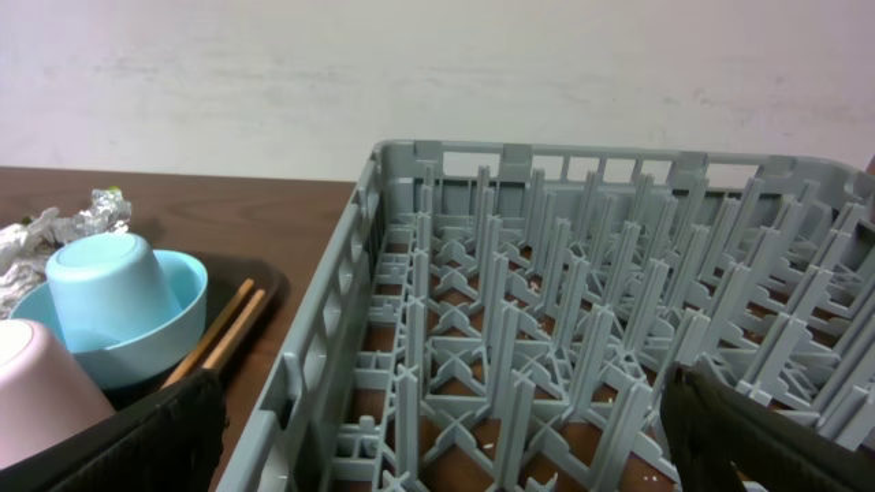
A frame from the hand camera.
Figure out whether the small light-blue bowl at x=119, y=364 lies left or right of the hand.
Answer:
left
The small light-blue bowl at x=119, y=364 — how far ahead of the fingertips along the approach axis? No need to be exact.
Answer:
around 15cm
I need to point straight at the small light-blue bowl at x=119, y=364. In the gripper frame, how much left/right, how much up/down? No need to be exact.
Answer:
20cm to the left, 11cm down
